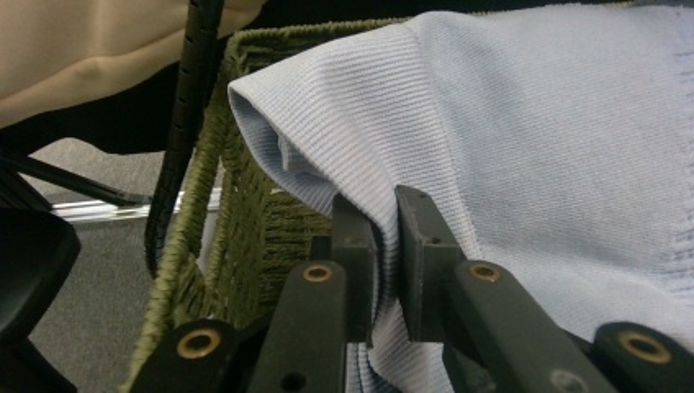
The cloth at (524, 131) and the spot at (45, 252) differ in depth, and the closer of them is the cloth at (524, 131).
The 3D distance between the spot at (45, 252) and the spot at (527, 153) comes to 11.1 inches.
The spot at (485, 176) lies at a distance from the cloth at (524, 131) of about 1.0 inches.
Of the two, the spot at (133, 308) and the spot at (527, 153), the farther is the spot at (133, 308).
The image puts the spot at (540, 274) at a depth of 5.9 inches.
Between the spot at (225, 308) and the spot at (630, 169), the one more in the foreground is the spot at (630, 169).
